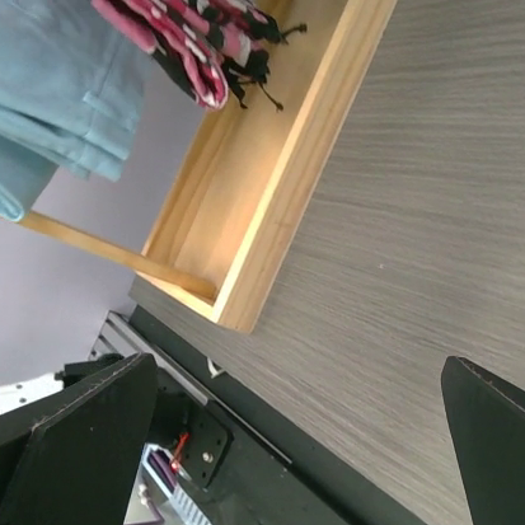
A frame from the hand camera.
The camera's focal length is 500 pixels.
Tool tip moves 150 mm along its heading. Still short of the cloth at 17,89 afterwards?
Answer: yes
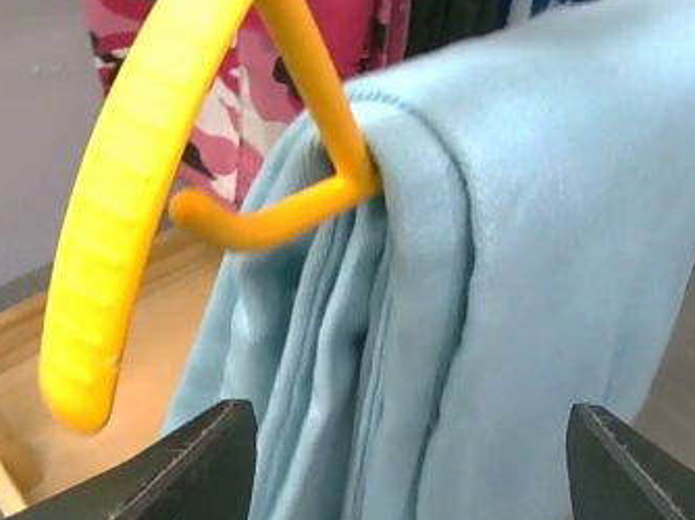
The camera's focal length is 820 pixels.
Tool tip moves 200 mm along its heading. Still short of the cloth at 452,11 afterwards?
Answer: yes
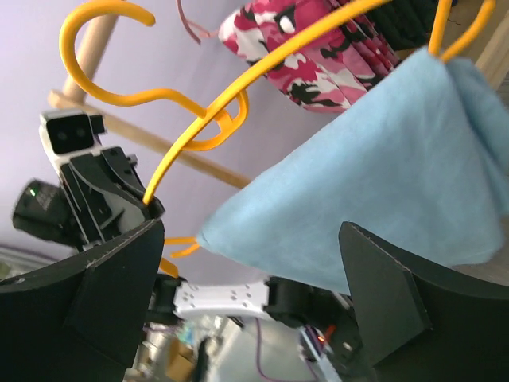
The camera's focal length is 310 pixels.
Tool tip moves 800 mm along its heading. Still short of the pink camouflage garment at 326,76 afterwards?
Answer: no
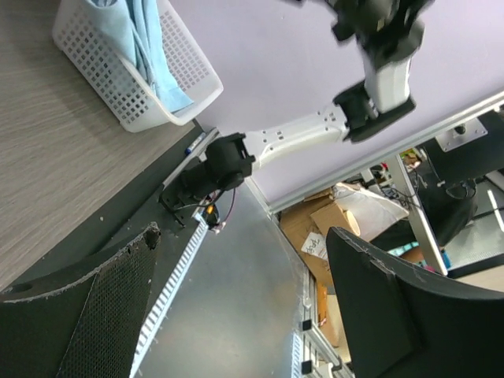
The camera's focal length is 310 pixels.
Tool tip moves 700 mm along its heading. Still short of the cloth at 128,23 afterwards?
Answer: no
